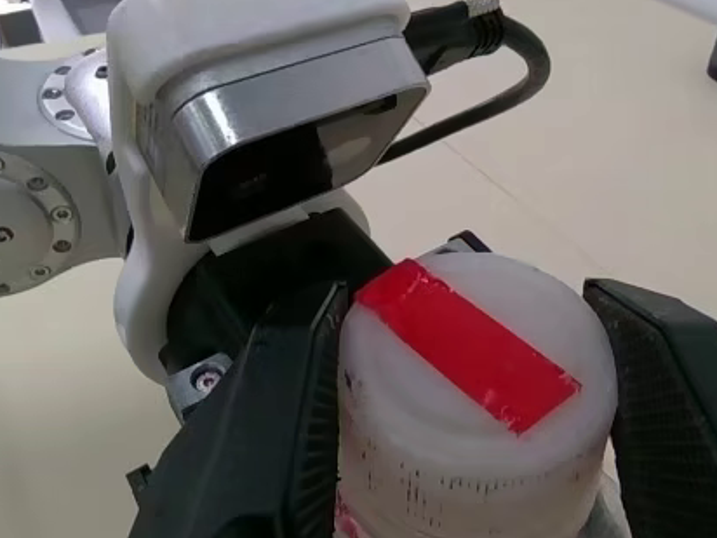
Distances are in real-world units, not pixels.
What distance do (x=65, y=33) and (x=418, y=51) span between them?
0.988 m

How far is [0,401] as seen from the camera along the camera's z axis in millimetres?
326

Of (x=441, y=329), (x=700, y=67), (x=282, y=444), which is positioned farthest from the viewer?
(x=700, y=67)

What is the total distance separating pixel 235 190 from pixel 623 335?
0.064 meters

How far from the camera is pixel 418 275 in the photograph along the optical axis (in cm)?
9.6

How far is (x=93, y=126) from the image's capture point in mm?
182

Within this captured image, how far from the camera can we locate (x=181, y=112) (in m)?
0.099

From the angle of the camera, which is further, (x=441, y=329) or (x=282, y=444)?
(x=441, y=329)

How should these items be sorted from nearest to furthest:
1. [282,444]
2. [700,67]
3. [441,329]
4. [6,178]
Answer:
[282,444] < [441,329] < [6,178] < [700,67]

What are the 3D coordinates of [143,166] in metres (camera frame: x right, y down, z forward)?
(-0.038, -0.018, 0.122)

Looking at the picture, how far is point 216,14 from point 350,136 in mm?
29

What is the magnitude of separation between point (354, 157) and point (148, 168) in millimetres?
37

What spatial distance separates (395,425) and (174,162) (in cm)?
5.3

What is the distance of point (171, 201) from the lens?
11.9 cm

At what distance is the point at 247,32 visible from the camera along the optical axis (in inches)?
3.94

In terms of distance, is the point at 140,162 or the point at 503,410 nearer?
the point at 503,410

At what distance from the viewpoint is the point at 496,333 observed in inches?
3.51

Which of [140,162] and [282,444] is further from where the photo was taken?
[140,162]

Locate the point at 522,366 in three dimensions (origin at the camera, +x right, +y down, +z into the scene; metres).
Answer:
(0.021, 0.012, 0.086)

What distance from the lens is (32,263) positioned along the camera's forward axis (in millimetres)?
203

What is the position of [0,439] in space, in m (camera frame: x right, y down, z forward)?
(-0.157, 0.075, 0.311)

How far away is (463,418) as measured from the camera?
0.273ft

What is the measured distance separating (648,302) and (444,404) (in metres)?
0.030
